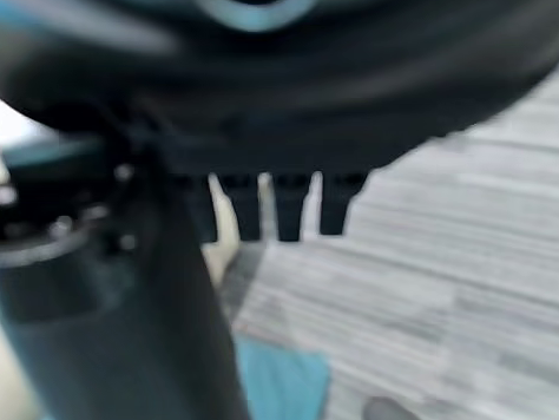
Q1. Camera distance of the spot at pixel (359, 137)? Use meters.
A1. Depth: 0.065 m.

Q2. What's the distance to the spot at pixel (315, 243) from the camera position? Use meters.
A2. It's roughly 0.704 m from the lens.

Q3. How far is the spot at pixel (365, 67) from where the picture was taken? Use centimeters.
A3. Roughly 5.3 cm from the viewpoint.

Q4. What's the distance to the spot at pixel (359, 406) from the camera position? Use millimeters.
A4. The camera is 541 mm from the spot at pixel (359, 406).

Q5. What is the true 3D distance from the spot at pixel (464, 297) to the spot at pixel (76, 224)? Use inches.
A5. Estimated: 24.8 in.

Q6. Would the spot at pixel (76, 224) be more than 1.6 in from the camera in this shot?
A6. yes

